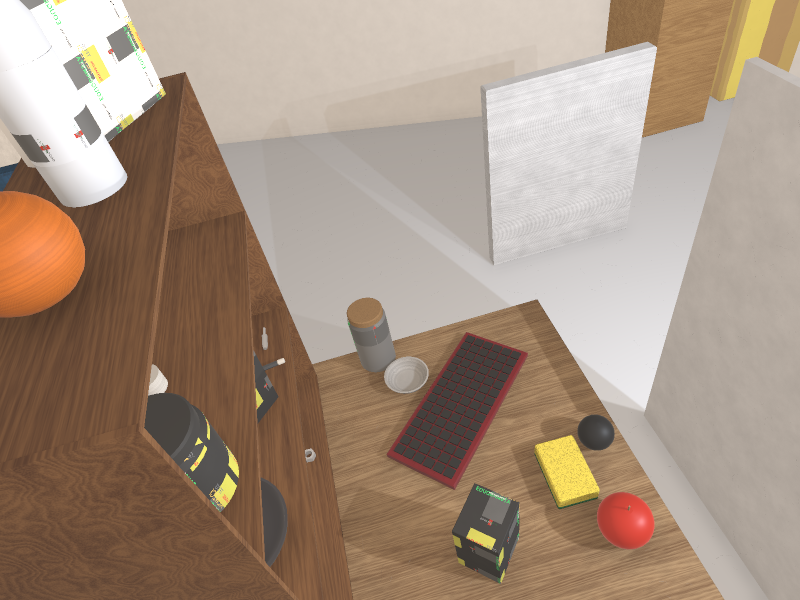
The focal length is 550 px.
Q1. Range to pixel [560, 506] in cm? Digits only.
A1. 82.6

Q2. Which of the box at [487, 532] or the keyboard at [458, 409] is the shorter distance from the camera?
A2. box

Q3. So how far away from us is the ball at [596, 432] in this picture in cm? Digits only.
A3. 85.6

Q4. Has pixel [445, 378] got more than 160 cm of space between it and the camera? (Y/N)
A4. N

